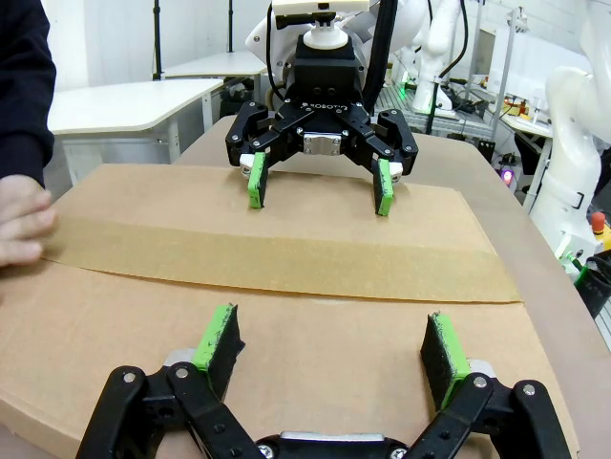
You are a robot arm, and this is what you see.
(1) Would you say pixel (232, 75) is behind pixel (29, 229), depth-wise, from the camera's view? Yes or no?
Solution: yes
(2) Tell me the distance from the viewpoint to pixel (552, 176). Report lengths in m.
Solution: 0.52 meters
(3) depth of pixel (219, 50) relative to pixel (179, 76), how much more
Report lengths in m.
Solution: 1.11 meters
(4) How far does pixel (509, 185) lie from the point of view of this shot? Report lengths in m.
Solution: 1.80 meters
